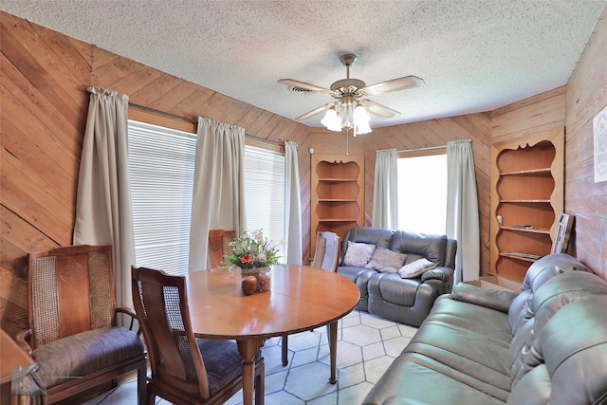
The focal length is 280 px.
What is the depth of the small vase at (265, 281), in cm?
203.7
